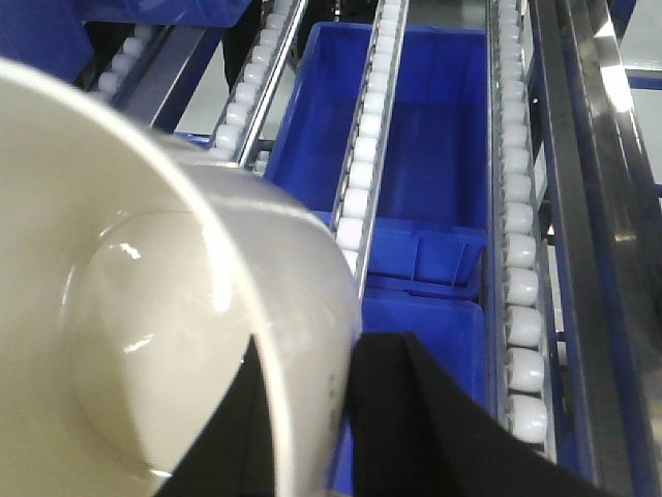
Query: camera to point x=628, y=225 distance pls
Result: Approximately 44.0 centimetres.
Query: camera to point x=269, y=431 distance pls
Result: Approximately 8.1 centimetres.
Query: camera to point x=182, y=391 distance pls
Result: Approximately 16.9 centimetres.
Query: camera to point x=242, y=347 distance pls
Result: Approximately 16.7 centimetres.
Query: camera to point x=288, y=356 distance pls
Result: Approximately 7.9 centimetres.
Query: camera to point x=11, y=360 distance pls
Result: Approximately 15.6 centimetres.
